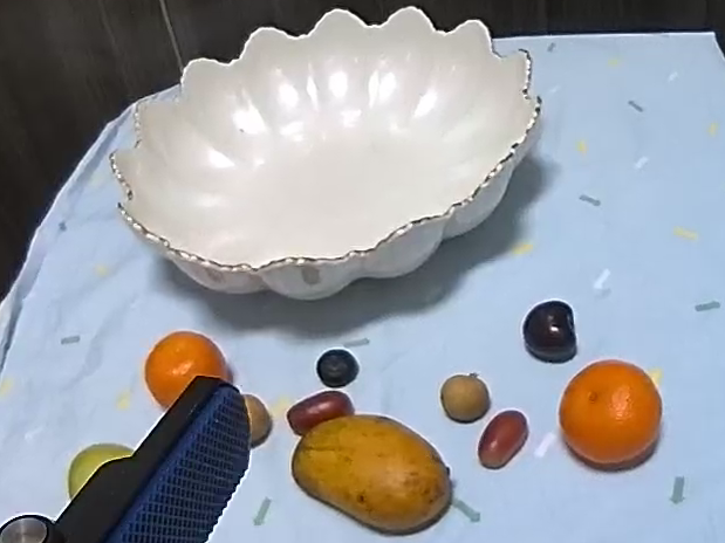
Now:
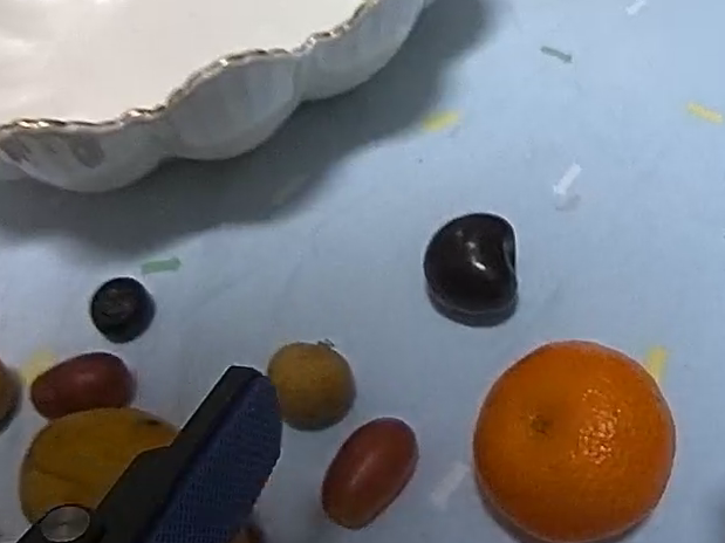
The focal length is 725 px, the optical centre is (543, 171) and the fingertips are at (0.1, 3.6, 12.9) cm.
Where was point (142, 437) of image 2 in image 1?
[384, 426]
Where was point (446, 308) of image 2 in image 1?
[537, 354]
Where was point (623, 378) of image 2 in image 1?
[633, 373]
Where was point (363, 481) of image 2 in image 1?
[499, 444]
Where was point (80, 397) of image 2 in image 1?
[316, 418]
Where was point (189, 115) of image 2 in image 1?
[386, 252]
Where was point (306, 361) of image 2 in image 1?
[465, 383]
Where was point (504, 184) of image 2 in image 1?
[565, 283]
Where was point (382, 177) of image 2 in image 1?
[491, 283]
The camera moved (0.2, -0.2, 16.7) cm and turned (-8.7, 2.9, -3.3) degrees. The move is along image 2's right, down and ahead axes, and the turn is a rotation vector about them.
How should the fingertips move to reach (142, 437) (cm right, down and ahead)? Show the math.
Same point in image 1: (384, 426)
Lens distortion: too large to triangulate
Depth by eye ≈ 14.3 cm
Right of the camera ≈ -9.4 cm
Down from the camera ≈ 6.2 cm
Offset = (right, down, depth) − fingertips = (-9.4, 6.2, 14.3) − (0.1, 3.6, 12.9) = (-9.5, 2.6, 1.4) cm
Would the fingertips close on that exact spot? no
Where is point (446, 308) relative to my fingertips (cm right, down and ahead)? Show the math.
Same point in image 1: (537, 354)
Lens distortion: too large to triangulate
Depth by eye ≈ 20.8 cm
Right of the camera = (x − centre x) × depth / focal length = (446 − 543) × 20.8 / 725 = -2.8 cm
Down from the camera = (y − centre y) × depth / focal length = (308 − 171) × 20.8 / 725 = 3.9 cm
Offset = (right, down, depth) − fingertips = (-2.8, 3.9, 20.8) − (0.1, 3.6, 12.9) = (-2.9, 0.3, 7.9) cm
Would the fingertips close on that exact spot? no
